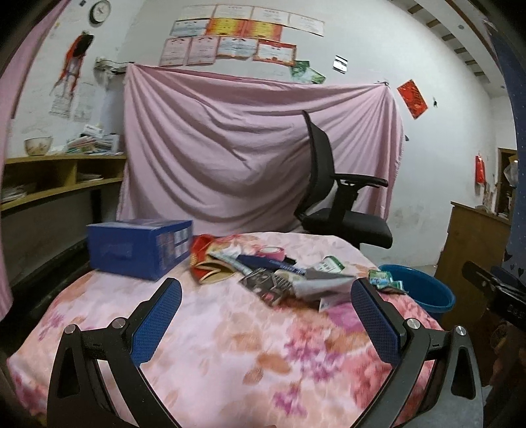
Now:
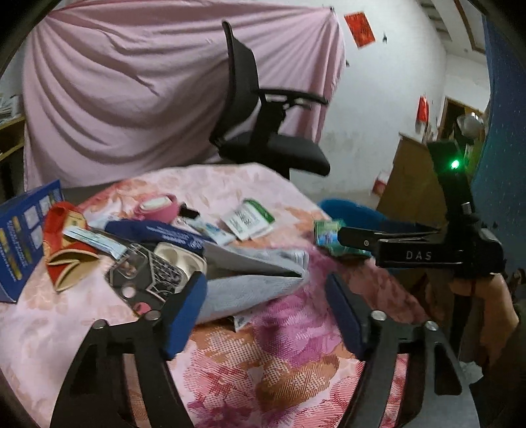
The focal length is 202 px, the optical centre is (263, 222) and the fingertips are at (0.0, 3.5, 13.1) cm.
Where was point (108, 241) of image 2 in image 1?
[240, 265]
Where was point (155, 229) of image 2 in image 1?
[274, 262]
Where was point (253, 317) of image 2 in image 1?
[328, 308]
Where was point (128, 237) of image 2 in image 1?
[254, 265]
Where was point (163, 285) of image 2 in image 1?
[281, 287]
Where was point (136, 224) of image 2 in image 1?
[260, 259]
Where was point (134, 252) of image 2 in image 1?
[261, 272]
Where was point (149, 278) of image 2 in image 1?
[272, 284]
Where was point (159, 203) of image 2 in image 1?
[273, 250]
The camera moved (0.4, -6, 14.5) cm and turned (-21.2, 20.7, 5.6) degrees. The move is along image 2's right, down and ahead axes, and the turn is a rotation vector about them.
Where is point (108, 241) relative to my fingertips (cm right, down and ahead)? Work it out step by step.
Match in image 1: (240, 265)
Lens distortion: too large to triangulate
Depth ≈ 16.3 cm
Right of the camera ≈ -16.0 cm
Down from the camera ≈ 2.0 cm
Offset = (right, down, depth) - fingertips = (-16.0, 2.0, 16.3) - (0.0, 3.5, 13.1) = (-16.0, -1.5, 3.2) cm
Would the fingertips close on that exact spot? no
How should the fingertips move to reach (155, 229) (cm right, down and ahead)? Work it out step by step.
Match in image 1: (274, 262)
Lens distortion: too large to triangulate
Depth ≈ 17.6 cm
Right of the camera ≈ -10.5 cm
Down from the camera ≈ 0.7 cm
Offset = (right, down, depth) - fingertips = (-10.5, 0.7, 17.6) - (0.0, 3.5, 13.1) = (-10.5, -2.8, 4.5) cm
Would the fingertips close on that exact spot? no
